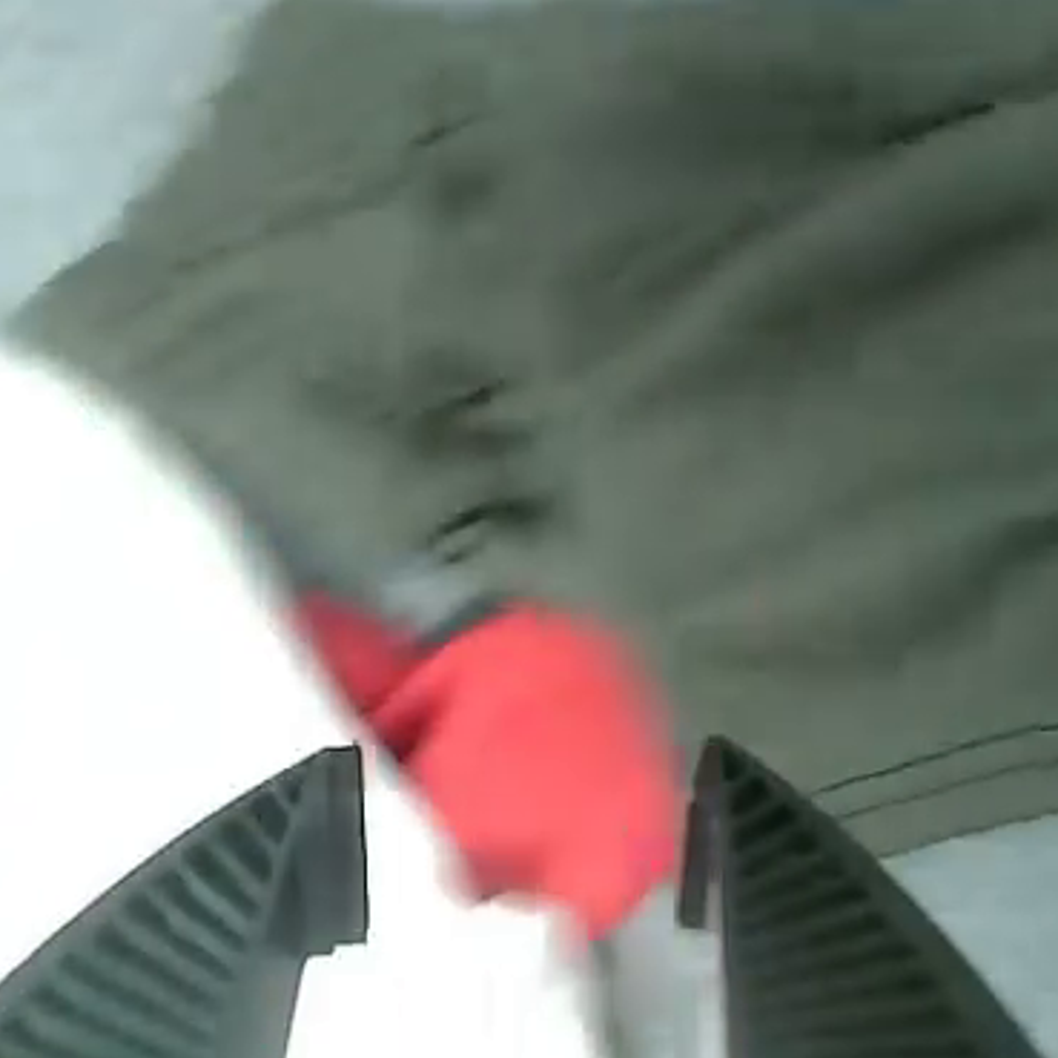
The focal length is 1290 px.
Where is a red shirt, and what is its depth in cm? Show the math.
Location: (520, 735)
Edge pixels: (415, 793), (621, 652)
Apparent size = sqrt((621 - 415)^2 + (793 - 652)^2) = 250 px
Physical size: about 5.0 cm
Distance from the camera = focal length * physical size / apparent size = 1290 * 5.0 / 250 = 25.8 cm
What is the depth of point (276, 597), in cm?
28.1
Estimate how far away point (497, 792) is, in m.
0.254
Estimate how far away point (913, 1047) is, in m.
0.086
